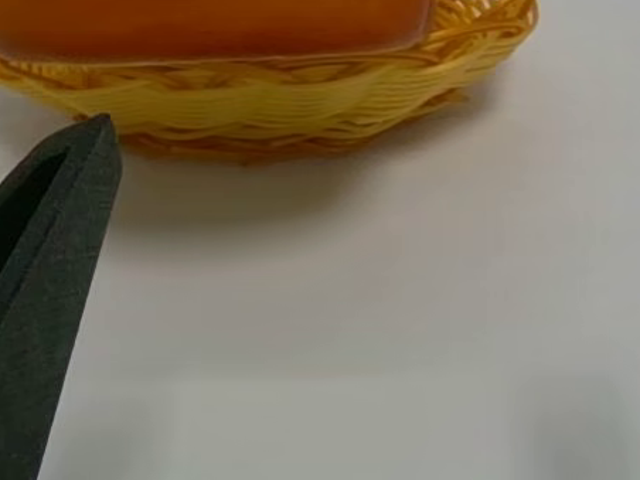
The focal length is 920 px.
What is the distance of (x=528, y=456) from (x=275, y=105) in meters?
0.110

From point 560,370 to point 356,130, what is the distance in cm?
9.5

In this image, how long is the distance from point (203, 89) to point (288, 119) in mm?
34

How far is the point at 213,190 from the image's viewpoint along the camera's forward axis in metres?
0.271

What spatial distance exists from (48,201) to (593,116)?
0.703 ft

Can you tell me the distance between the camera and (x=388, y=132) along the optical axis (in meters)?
0.282

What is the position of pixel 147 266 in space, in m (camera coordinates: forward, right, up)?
(0.253, -0.046, -0.007)

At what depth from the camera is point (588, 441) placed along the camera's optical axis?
20.4 centimetres

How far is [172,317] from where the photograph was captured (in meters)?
0.240

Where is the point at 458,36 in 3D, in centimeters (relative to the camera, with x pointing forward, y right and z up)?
(23.2, 3.6, 5.3)

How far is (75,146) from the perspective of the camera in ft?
0.368

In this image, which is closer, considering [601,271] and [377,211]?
[601,271]

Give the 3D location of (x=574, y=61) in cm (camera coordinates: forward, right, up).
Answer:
(30.0, 8.6, 6.0)

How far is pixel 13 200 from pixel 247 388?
0.128 meters

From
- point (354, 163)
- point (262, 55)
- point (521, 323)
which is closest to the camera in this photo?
point (262, 55)

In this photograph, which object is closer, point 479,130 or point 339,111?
point 339,111

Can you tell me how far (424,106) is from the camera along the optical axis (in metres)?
0.285

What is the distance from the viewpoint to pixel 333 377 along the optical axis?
22.3 cm

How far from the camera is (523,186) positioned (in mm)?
262

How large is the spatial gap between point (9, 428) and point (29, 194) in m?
0.028

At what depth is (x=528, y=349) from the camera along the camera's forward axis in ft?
0.730

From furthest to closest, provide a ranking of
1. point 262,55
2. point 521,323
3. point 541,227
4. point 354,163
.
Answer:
point 354,163
point 541,227
point 521,323
point 262,55

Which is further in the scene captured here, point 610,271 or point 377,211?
point 377,211
